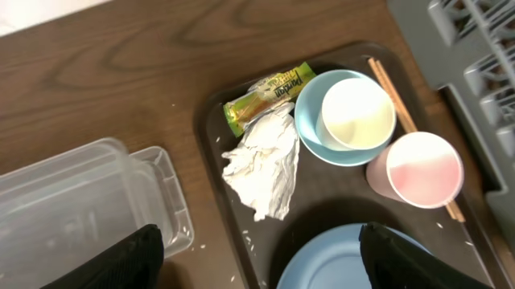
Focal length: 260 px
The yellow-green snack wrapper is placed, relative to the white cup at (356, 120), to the left in this shot.
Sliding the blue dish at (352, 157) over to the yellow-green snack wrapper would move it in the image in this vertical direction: up.
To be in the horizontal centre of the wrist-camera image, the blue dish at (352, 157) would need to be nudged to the left.
